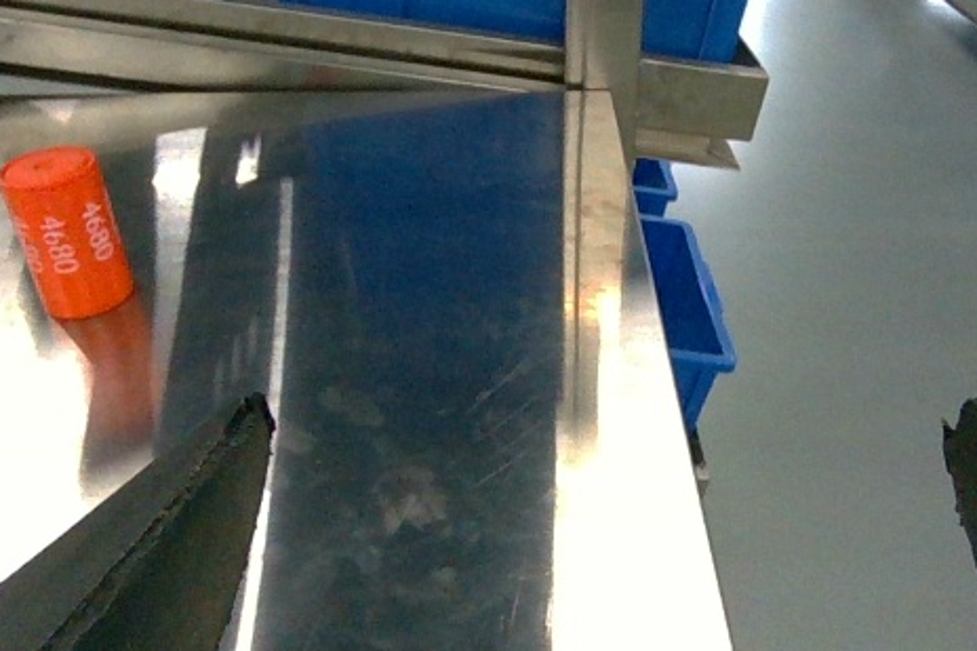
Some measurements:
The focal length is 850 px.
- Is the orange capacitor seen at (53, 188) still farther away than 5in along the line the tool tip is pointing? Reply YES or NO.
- YES
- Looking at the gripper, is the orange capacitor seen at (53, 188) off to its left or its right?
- left
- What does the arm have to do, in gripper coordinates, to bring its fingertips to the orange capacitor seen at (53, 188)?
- 9.9in to the left; 4.8in down; 11.5in forward
